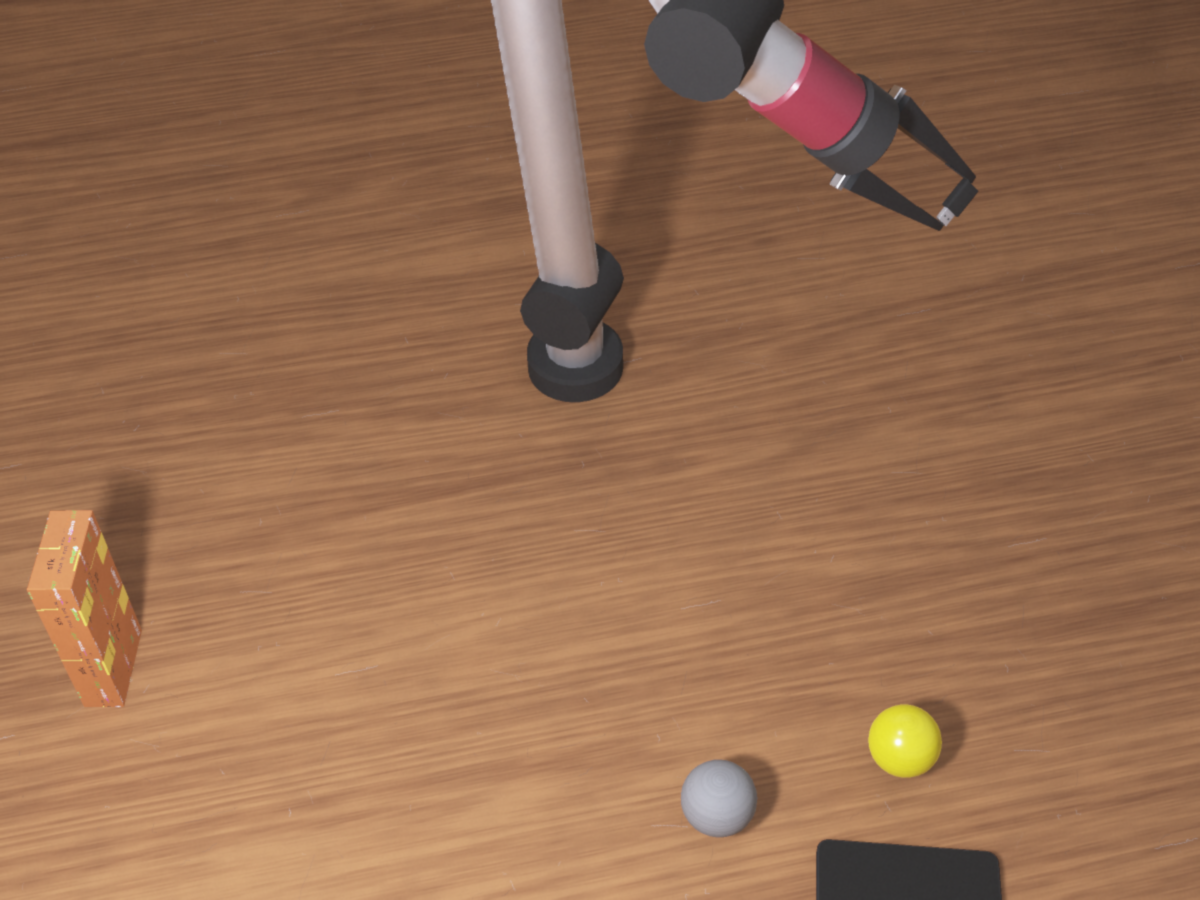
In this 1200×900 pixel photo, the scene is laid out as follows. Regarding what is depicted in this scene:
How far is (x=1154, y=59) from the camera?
84.47 inches

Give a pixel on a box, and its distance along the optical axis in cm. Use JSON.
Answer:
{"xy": [85, 608], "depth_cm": 141.1}

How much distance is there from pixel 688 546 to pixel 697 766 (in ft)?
0.933

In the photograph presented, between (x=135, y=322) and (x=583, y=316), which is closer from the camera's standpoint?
(x=583, y=316)

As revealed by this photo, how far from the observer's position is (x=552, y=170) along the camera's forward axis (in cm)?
154.9

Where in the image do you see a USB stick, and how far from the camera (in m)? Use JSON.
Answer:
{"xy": [957, 201], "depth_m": 1.403}

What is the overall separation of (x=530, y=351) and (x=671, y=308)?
19.0 centimetres

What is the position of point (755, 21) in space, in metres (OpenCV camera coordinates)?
(0.116, -0.321, 1.205)

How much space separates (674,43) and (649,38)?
20 mm

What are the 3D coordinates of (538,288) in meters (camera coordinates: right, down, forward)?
(-0.064, -0.167, 1.663)

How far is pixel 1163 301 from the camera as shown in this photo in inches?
72.67

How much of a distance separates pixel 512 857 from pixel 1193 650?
2.216 ft

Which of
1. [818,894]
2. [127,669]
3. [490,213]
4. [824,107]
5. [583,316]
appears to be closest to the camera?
[824,107]

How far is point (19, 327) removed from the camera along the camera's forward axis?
6.082 feet

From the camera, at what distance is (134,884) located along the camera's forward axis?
4.592ft

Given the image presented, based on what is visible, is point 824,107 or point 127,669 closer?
point 824,107

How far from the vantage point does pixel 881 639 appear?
155.1cm

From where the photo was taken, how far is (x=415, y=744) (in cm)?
148.5

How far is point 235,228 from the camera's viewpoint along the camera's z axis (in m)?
1.959
